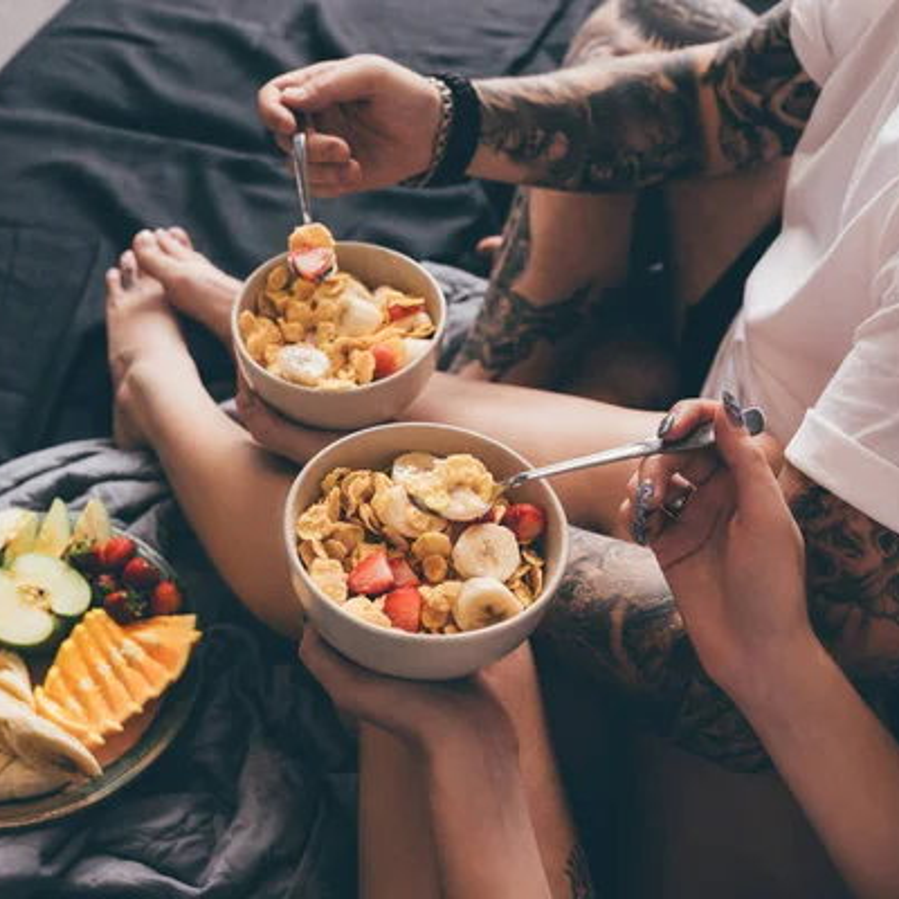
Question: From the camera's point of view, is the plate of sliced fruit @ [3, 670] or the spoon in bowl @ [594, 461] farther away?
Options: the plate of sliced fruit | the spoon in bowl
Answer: the plate of sliced fruit

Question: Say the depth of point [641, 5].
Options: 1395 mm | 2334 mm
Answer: 1395 mm

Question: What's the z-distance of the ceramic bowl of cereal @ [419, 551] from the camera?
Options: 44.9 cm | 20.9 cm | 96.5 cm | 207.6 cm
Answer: 96.5 cm

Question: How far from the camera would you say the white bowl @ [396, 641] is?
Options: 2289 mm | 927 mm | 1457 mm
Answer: 927 mm

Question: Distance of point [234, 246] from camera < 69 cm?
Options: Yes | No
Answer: No

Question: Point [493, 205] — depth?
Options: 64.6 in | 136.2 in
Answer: 64.6 in

